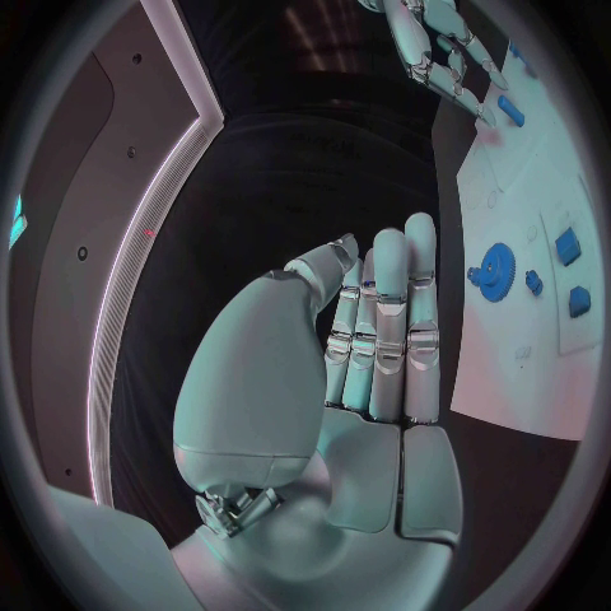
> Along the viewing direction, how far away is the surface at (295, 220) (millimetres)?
Looks like 689 millimetres.
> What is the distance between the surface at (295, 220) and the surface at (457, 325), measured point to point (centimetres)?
That's roughly 63.0 centimetres.
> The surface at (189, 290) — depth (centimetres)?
Estimated at 72.6 centimetres.
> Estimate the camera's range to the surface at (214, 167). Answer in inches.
I'd say 34.5 inches.
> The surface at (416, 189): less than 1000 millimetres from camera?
Yes.
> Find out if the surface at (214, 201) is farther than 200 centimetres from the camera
No.
